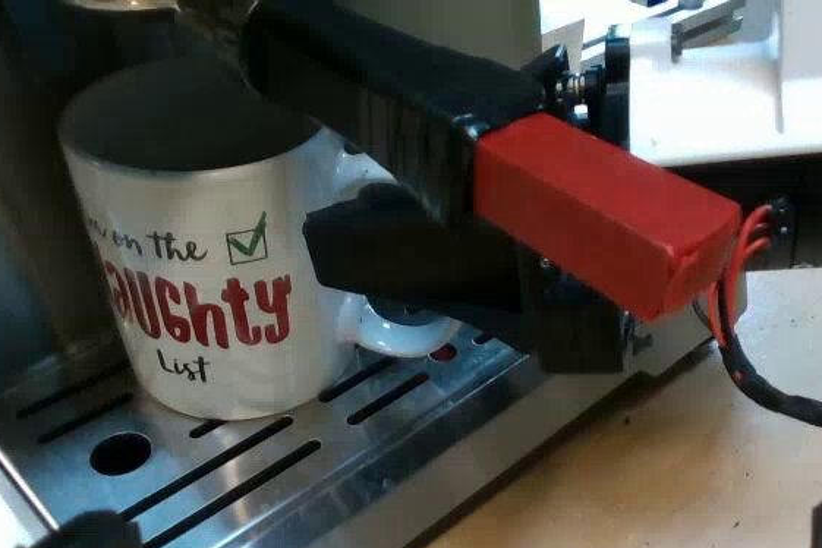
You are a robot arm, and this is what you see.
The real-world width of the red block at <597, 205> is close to 2.4 centimeters.
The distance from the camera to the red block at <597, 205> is 14.8 centimeters.
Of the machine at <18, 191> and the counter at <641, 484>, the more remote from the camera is the counter.
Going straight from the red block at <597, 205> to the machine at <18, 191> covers 21.2 centimeters.
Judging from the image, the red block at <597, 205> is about 4.8 centimeters long.
